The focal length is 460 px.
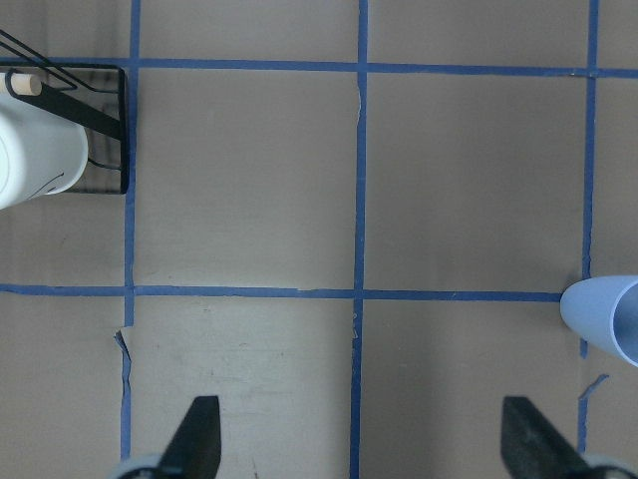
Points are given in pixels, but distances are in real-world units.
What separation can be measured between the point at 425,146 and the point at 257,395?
12.50 inches

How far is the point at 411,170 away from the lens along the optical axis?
489 millimetres

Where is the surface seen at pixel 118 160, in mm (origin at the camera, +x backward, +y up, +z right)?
(-480, 84, -211)

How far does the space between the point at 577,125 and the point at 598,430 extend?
326 millimetres

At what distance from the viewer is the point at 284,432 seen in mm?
489

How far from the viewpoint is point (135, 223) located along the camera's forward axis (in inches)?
19.16

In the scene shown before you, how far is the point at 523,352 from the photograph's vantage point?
49.0cm

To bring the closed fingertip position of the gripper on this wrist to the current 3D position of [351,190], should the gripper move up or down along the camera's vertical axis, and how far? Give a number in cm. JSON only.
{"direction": "up", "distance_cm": 11.2}

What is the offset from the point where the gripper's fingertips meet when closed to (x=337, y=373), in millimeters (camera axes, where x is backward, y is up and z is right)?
(-329, -82, 4)

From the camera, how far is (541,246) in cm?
49.0

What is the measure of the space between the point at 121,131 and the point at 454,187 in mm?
352

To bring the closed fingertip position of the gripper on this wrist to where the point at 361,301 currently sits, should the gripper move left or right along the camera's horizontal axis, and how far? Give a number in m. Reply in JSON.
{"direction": "right", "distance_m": 0.030}

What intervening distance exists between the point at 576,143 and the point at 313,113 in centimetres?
28.1

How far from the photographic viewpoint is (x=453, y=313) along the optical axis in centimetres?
49.0

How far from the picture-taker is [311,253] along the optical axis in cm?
48.9

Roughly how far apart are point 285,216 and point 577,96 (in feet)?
1.099

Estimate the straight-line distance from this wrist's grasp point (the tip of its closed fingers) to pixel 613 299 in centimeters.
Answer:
32.6

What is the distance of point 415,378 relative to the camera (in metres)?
0.489

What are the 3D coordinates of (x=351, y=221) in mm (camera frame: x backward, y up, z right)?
(-489, 22, 31)

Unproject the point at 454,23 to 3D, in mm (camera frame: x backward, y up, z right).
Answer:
(-489, 230, 140)

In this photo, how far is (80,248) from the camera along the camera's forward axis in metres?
0.486

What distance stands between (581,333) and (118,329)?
46.8 centimetres
